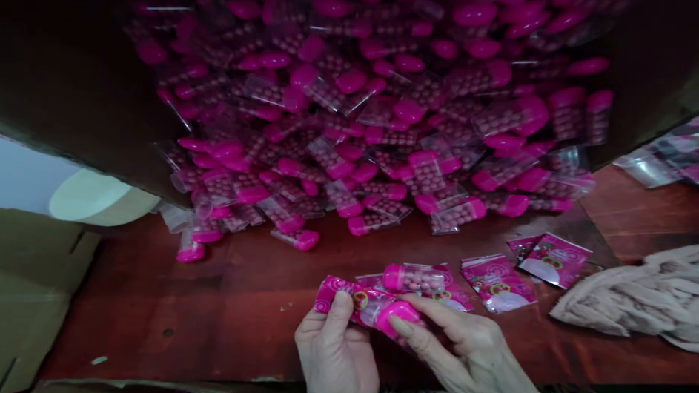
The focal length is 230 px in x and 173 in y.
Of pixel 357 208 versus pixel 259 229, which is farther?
pixel 259 229

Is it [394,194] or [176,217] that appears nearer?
[394,194]

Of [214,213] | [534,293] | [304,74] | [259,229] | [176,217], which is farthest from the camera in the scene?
[176,217]

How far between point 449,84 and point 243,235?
15.22 inches

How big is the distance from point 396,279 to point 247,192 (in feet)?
0.77

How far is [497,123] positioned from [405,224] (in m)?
0.19

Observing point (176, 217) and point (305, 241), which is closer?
point (305, 241)

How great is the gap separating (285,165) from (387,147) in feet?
0.53

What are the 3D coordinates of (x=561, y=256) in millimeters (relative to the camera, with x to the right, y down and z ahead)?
(245, 92, 257)

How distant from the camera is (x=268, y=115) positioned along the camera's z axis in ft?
1.02

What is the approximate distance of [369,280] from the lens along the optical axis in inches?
11.14

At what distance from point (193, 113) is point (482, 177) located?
0.39 metres

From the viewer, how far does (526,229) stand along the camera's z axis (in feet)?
0.95

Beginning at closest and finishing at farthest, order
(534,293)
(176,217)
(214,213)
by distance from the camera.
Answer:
(534,293) < (214,213) < (176,217)

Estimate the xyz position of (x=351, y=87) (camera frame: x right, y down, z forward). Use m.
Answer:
(0.003, -0.175, 0.310)

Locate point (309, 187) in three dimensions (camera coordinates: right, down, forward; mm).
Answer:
(-55, -15, 329)

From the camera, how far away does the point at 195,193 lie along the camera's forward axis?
337mm

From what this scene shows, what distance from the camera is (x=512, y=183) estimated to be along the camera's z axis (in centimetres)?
30.4

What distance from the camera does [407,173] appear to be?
31.7 centimetres

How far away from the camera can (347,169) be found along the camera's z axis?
31.4 cm

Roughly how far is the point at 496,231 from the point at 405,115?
0.745ft

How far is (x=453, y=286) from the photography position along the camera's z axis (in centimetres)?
25.9

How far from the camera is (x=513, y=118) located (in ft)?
0.88
